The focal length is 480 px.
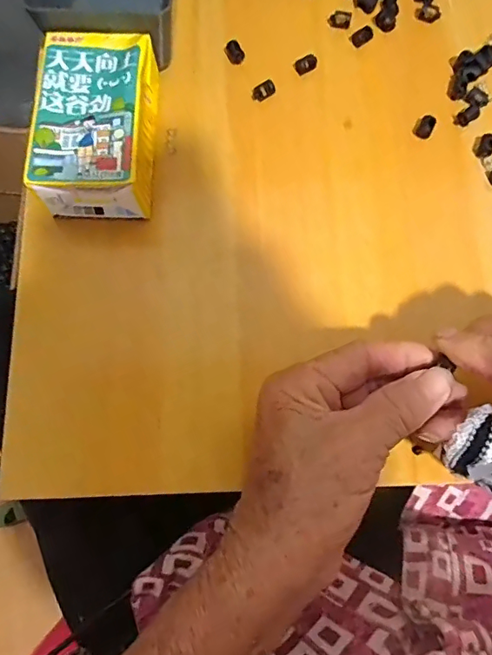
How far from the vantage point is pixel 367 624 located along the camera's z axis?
0.24 m

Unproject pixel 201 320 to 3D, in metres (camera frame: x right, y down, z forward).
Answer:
(-0.027, -0.004, 0.292)

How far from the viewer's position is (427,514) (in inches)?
12.54

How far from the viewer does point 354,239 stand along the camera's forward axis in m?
0.31

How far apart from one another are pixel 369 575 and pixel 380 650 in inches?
1.57

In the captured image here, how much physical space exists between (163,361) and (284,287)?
0.09 meters

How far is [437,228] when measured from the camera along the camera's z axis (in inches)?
12.25

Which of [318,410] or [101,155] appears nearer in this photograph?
[318,410]

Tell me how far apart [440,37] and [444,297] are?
19.8 centimetres

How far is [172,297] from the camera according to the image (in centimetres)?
29.5

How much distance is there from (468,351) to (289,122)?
7.88 inches

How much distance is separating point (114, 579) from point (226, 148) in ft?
1.02

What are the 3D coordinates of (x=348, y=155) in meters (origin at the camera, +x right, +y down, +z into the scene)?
(0.068, -0.115, 0.323)

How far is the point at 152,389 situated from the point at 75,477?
62 mm

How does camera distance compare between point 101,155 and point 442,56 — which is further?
point 442,56

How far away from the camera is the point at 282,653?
0.831 feet

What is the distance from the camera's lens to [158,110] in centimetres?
32.6

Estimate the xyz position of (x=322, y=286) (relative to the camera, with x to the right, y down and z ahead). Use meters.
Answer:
(0.047, -0.025, 0.297)

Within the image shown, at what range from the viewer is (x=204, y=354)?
287mm

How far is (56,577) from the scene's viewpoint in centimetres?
33.2

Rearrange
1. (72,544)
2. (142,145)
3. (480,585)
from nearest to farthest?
1. (480,585)
2. (142,145)
3. (72,544)

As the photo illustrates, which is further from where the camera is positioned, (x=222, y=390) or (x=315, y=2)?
(x=315, y=2)

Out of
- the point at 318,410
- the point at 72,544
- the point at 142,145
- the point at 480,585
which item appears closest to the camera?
the point at 318,410
